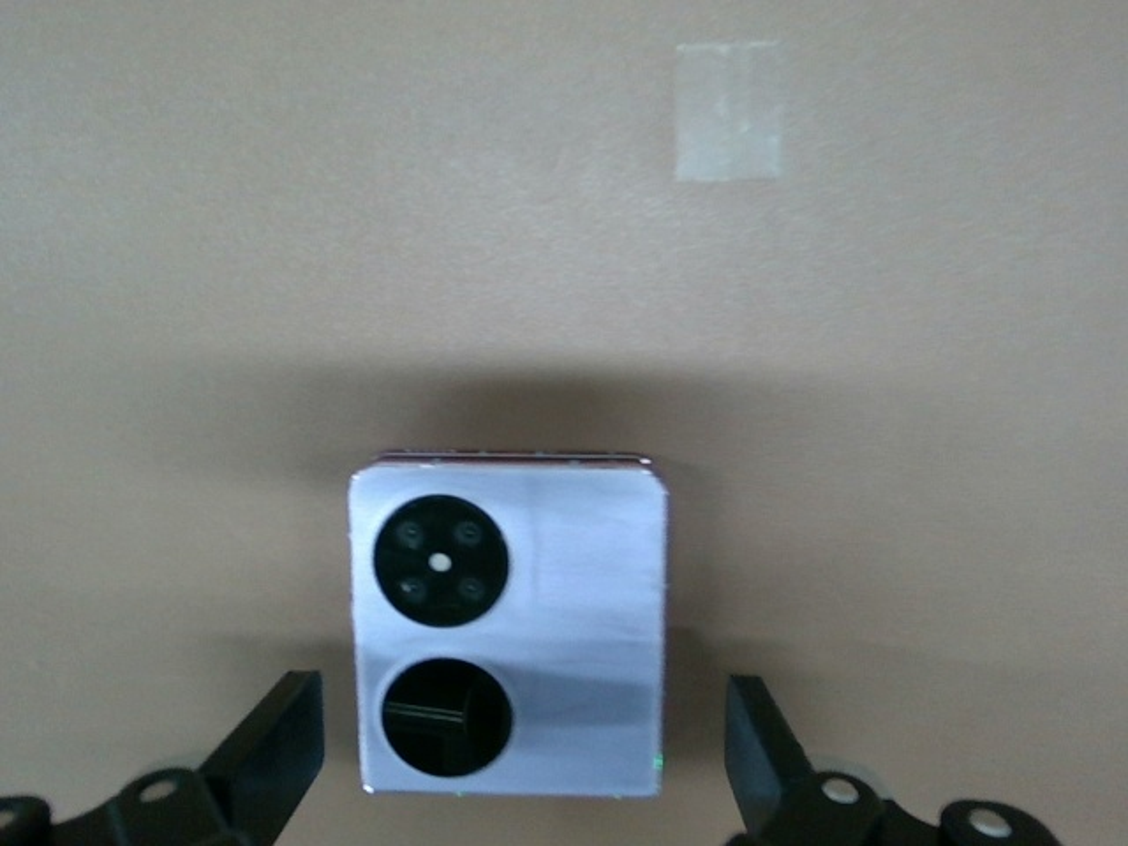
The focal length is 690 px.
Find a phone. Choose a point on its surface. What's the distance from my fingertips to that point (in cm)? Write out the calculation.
Where the fingertips would meet: at (526, 689), depth ≈ 16.4 cm
Phone: at (512, 568), depth ≈ 15.6 cm
Forward = object depth - fingertip depth = 15.6 - 16.4 = -0.8 cm
Right of the fingertips ≈ -0.3 cm
Down from the fingertips ≈ -3.1 cm
Straight-line distance = √(forward² + right² + down²) = √((-0.8)² + (-0.3)² + (-3.1)²) = 3.2 cm
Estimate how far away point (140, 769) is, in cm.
18.5
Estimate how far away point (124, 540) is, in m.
0.175
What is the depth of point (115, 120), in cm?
15.8
